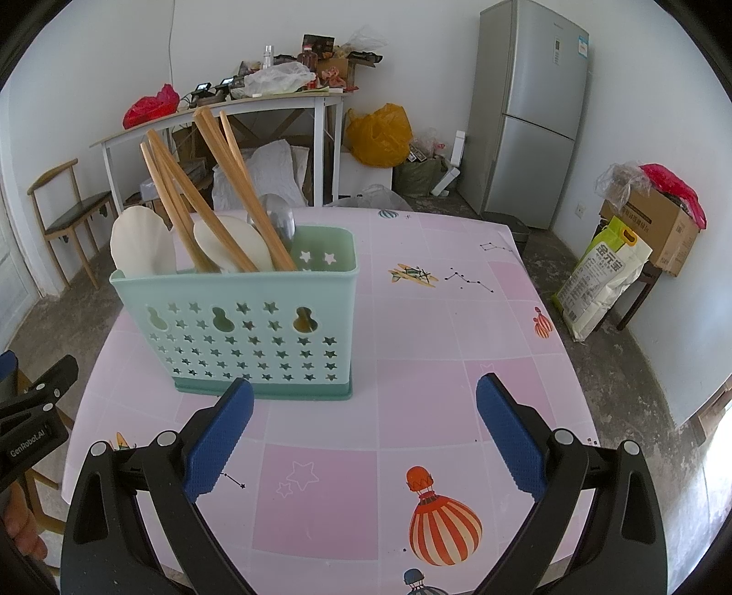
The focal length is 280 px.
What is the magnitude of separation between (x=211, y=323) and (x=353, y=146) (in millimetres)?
1692

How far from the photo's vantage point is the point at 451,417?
23.8cm

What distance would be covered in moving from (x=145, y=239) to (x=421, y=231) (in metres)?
0.440

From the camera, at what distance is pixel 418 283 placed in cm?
38.4

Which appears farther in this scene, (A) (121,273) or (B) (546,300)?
(B) (546,300)

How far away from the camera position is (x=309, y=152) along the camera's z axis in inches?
55.84

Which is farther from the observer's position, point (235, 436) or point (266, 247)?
point (266, 247)

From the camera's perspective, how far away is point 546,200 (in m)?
1.571

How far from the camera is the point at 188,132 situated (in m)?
1.359

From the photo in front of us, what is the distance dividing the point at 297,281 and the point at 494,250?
0.428 metres

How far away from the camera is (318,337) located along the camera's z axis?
0.190m

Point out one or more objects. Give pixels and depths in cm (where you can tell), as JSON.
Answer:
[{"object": "mint green utensil holder", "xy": [238, 330], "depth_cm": 18.0}, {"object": "rice bag", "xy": [600, 279], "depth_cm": 84.2}, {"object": "metal spoon", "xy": [279, 220]}, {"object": "cardboard box", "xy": [659, 224]}, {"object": "pink table", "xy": [435, 343], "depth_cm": 30.4}, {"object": "grey fridge", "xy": [531, 110], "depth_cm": 117.4}]

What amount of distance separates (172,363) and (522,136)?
75.39 inches

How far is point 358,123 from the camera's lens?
1.481 metres

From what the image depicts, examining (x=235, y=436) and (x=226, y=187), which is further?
(x=226, y=187)

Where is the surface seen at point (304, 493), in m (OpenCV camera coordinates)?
(-0.046, 0.149, 0.181)

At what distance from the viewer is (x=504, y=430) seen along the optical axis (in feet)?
0.246

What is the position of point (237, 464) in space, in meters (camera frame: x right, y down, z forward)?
(-0.104, 0.135, 0.190)
